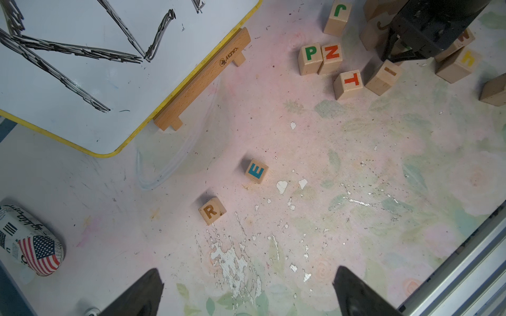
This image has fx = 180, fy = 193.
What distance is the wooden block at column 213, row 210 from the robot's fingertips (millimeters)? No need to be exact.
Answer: 191 mm.
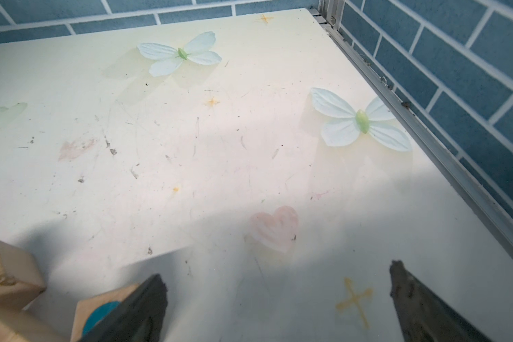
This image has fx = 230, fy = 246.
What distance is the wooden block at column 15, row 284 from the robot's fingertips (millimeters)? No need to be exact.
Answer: 149 mm.
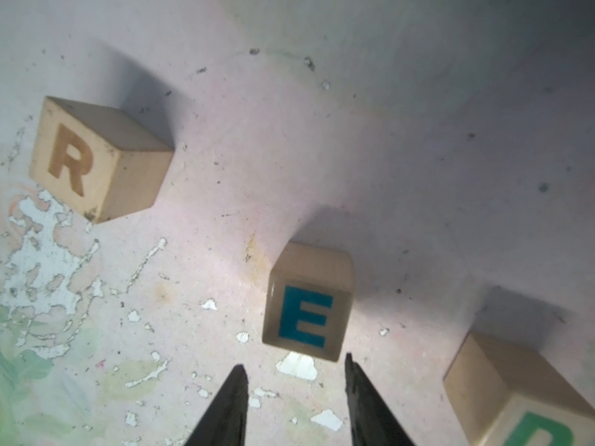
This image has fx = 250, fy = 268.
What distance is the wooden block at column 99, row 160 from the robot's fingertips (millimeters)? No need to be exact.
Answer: 97 mm.
